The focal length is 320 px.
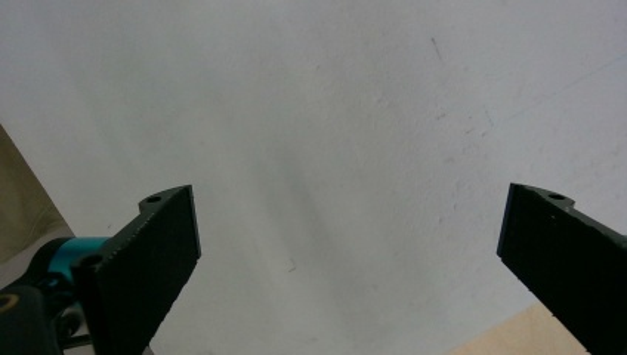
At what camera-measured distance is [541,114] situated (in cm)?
19.9

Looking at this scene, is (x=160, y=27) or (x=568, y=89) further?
(x=568, y=89)

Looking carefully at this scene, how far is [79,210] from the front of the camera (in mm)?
181

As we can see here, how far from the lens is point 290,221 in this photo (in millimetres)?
191

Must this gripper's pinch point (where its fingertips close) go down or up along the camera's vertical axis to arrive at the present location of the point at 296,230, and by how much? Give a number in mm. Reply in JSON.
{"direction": "down", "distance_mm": 25}

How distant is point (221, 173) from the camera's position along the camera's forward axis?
18.5 centimetres

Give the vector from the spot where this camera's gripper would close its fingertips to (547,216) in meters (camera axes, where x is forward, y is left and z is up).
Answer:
(-0.032, -0.050, -0.003)

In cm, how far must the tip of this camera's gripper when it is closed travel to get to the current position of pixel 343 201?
8.1

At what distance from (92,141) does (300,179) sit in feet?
0.388

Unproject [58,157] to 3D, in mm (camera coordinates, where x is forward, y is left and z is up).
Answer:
(177, 141, 11)

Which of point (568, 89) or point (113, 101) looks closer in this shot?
point (113, 101)

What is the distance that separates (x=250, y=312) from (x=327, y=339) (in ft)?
0.166

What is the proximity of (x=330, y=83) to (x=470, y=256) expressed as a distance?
13.9 cm

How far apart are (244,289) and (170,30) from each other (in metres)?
0.153

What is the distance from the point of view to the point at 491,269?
0.205 m

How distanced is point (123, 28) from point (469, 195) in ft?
0.729

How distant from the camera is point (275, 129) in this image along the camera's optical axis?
0.608ft

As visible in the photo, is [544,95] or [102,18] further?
[544,95]

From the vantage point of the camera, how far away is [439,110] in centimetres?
19.3

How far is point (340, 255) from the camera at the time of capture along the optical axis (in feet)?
0.641

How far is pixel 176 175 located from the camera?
183 millimetres

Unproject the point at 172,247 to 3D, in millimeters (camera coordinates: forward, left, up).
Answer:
(86, 38, -19)

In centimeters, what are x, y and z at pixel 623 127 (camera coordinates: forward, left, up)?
(20.5, -19.8, 3.1)

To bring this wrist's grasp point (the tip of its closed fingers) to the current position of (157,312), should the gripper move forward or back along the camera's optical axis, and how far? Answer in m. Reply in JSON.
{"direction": "back", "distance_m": 0.036}

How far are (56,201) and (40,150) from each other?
0.030 meters
